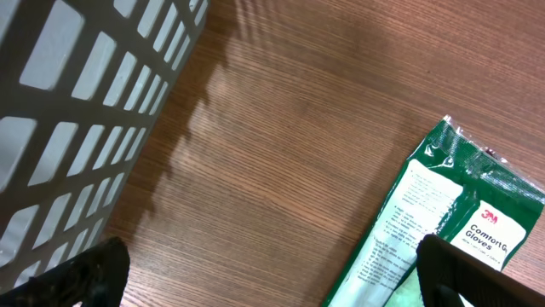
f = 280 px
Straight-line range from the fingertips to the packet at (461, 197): 223 mm.
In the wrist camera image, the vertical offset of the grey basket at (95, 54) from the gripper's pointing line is 61 mm up.
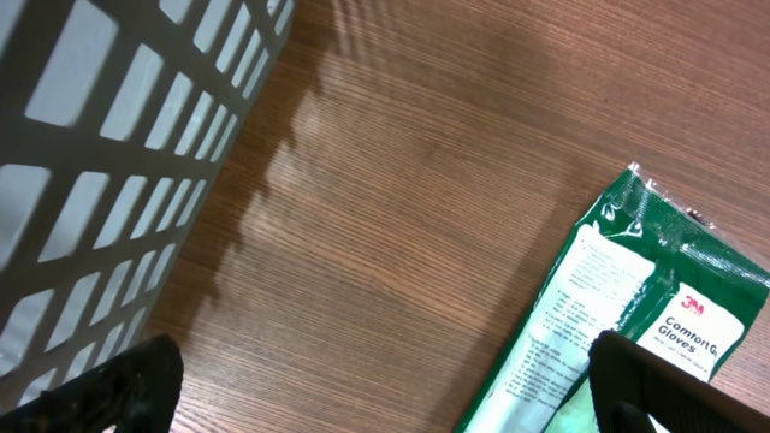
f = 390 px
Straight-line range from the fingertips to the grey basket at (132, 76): 97 mm.
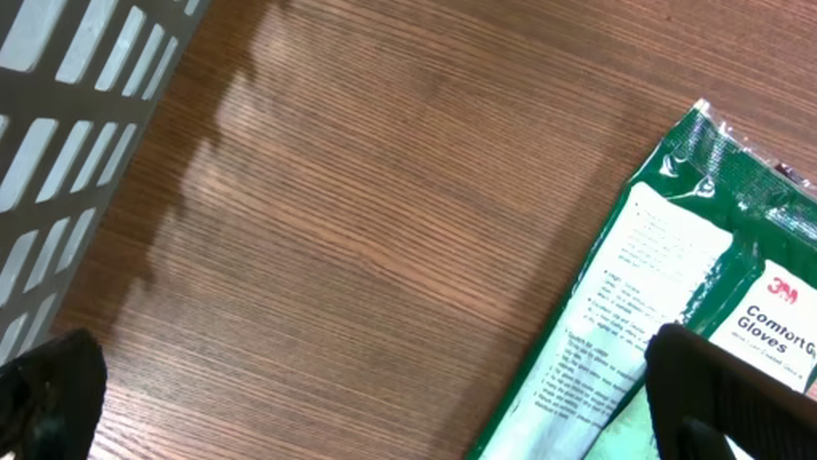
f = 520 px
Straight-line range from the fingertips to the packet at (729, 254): 225 mm.
